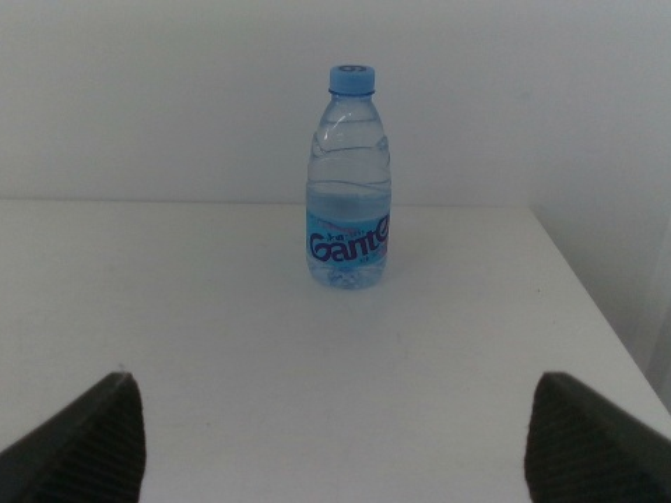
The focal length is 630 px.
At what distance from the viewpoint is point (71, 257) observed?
0.524 metres

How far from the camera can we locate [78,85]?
58.1 centimetres

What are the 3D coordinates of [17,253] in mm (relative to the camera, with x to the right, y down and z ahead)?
(-272, 2, 527)

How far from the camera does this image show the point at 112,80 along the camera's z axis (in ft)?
1.906

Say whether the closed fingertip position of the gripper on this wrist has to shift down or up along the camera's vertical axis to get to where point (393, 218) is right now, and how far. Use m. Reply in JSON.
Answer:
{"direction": "up", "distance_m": 0.065}

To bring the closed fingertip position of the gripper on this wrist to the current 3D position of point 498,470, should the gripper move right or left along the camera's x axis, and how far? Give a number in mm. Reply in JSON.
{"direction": "right", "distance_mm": 86}

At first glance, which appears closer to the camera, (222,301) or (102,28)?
(222,301)

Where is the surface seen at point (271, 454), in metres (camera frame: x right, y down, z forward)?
(-0.034, 0.110, 0.339)

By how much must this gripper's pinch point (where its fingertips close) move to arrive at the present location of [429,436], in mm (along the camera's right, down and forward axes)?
(53, 72, 241)

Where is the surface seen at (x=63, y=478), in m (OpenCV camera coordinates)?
(-0.037, 0.031, 0.084)

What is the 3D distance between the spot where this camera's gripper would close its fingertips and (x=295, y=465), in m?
0.230

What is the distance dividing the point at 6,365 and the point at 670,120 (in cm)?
61.1

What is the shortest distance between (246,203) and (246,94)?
0.369ft

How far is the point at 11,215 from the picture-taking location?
593mm

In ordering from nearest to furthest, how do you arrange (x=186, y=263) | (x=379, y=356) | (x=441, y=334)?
(x=379, y=356), (x=441, y=334), (x=186, y=263)

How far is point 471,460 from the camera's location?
0.345 metres

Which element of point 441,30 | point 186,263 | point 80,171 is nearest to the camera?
point 186,263

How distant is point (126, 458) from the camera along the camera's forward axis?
0.107m

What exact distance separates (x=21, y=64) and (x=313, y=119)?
0.275m

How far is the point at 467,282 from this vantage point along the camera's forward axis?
520 millimetres

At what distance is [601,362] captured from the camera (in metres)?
0.430

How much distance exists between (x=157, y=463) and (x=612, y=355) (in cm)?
30.4

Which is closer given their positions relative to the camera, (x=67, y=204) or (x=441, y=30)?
(x=441, y=30)

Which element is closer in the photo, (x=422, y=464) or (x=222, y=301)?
(x=422, y=464)

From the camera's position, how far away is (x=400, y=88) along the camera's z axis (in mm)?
599

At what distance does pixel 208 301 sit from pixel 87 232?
171mm

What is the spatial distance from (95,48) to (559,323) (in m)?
0.459
